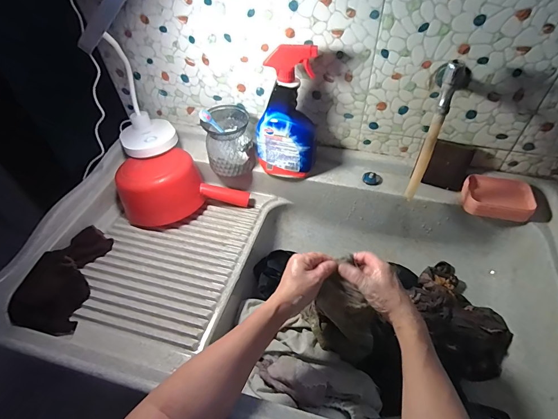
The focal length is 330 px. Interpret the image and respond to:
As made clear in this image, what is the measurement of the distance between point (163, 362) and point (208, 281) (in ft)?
0.534

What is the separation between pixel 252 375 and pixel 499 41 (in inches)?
27.33

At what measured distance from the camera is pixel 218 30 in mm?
638

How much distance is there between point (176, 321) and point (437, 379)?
1.353ft

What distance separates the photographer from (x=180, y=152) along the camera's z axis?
28.95 inches

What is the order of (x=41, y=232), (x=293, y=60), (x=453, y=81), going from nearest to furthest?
(x=453, y=81), (x=293, y=60), (x=41, y=232)

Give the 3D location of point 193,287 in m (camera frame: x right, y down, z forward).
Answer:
(-0.157, 0.145, 0.615)

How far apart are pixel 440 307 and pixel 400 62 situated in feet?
1.545

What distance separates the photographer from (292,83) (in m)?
0.606

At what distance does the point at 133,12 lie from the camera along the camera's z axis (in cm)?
65.9

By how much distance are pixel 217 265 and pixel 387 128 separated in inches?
17.91

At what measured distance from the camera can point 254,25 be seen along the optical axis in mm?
613

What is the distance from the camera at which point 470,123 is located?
632mm

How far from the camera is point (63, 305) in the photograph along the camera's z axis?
580 millimetres

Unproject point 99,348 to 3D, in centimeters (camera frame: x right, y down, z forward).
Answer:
(-27.8, 21.7, 52.0)

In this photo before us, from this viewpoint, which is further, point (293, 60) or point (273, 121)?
point (273, 121)

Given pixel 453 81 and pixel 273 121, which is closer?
pixel 453 81

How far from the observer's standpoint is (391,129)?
2.266 ft

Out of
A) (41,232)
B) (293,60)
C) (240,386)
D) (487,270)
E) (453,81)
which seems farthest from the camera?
(487,270)

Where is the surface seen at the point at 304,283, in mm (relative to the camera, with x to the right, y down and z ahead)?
(38, 110, 488)

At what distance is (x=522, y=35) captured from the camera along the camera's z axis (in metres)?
0.505

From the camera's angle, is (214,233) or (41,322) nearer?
(41,322)

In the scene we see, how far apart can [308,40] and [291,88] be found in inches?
3.57
